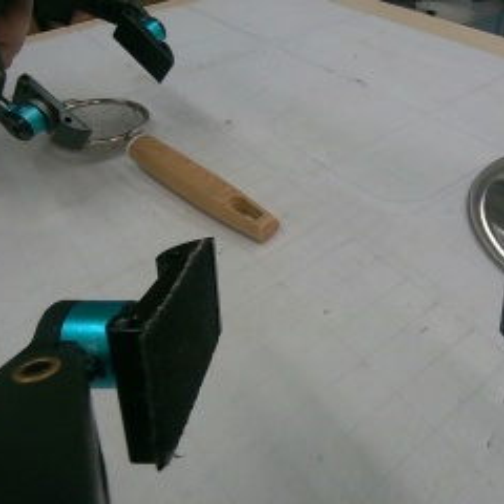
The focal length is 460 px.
Not the length, the width: how wide is the wooden handle?
21 mm
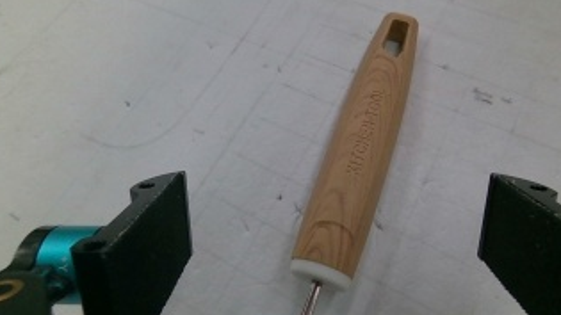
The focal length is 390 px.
Not the length, the width: how wide is the handle?
23 mm
